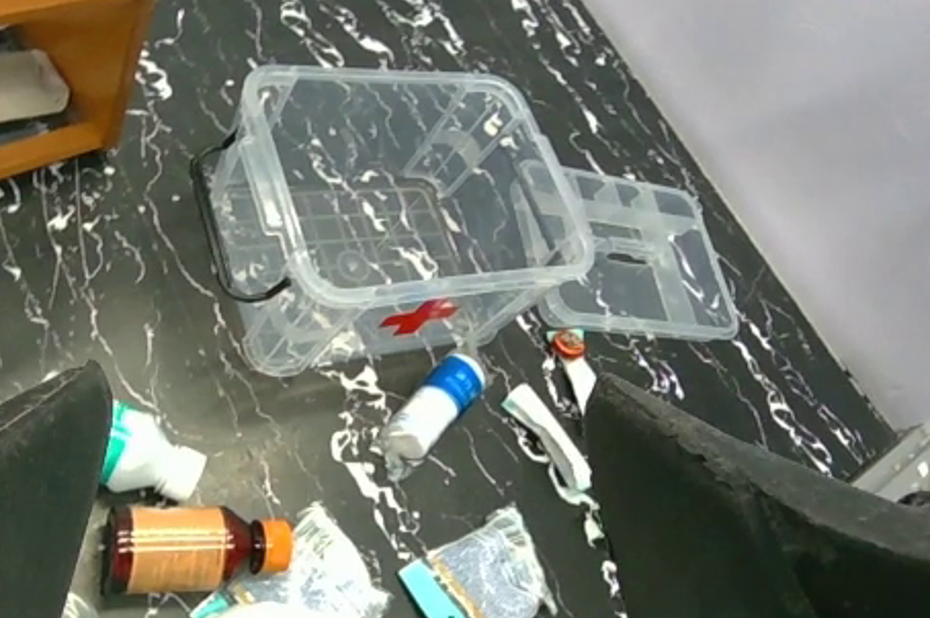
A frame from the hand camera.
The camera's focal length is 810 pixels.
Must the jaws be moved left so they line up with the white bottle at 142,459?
Yes.
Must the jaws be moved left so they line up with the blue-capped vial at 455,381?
No.
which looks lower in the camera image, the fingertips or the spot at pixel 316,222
In the camera image, the fingertips appear lower than the spot at pixel 316,222.
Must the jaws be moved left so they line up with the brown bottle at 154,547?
Yes.
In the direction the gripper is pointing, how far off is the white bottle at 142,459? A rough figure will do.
0.12 m forward.
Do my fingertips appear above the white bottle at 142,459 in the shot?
Yes.
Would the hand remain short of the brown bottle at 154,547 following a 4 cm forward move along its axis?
Yes.
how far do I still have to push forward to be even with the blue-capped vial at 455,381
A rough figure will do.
0.22 m from the fingertips.
